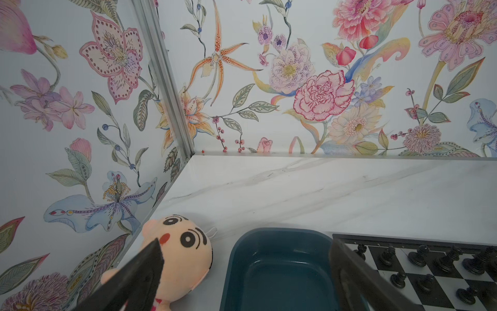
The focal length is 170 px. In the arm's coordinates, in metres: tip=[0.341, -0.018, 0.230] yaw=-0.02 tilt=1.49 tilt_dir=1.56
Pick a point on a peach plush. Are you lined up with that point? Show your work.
Peach plush: at (185, 243)
Where the gripper would land if lowered vertically: below the image
Error right in the image ≈ -0.096 m
Error up in the image ≈ 0.097 m
Image right, in the arm's axes = (cos(yaw), sin(yaw)) = (cos(-0.02), sin(-0.02)) = (1.000, -0.020)
Image up, in the arm's axes = (-sin(yaw), cos(yaw)) = (0.020, 1.000)
Move = error right × image right + error up × image up = -0.096 × (1.000, -0.020) + 0.097 × (0.020, 1.000) = (-0.094, 0.099) m
Goal = tip + move = (0.341, -0.018) + (-0.094, 0.099) = (0.247, 0.081) m
Length of the move = √((-0.094)² + 0.099²) = 0.137 m
Lined up (within 0.02 m)? 0.137 ≥ 0.02, so no
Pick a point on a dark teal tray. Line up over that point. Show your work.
Dark teal tray: at (278, 274)
Where the gripper would land if lowered vertically: below the image
Error right in the image ≈ 0.038 m
Error up in the image ≈ 0.088 m
Image right, in the arm's axes = (cos(yaw), sin(yaw)) = (cos(-0.02), sin(-0.02)) = (1.000, -0.020)
Image up, in the arm's axes = (-sin(yaw), cos(yaw)) = (0.020, 1.000)
Move = error right × image right + error up × image up = 0.038 × (1.000, -0.020) + 0.088 × (0.020, 1.000) = (0.040, 0.087) m
Goal = tip + move = (0.341, -0.018) + (0.040, 0.087) = (0.381, 0.069) m
Length of the move = √(0.040² + 0.087²) = 0.096 m
Already lined up (within 0.02 m)? 0.096 ≥ 0.02, so no
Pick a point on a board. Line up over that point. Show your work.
Board: at (440, 300)
Where the gripper would land if lowered vertically: below the image
Error right in the image ≈ 0.238 m
Error up in the image ≈ 0.042 m
Image right, in the arm's axes = (cos(yaw), sin(yaw)) = (cos(-0.02), sin(-0.02)) = (1.000, -0.020)
Image up, in the arm's axes = (-sin(yaw), cos(yaw)) = (0.020, 1.000)
Move = error right × image right + error up × image up = 0.238 × (1.000, -0.020) + 0.042 × (0.020, 1.000) = (0.239, 0.037) m
Goal = tip + move = (0.341, -0.018) + (0.239, 0.037) = (0.580, 0.019) m
Length of the move = √(0.239² + 0.037²) = 0.242 m
Already lined up (within 0.02 m)? 0.242 ≥ 0.02, so no
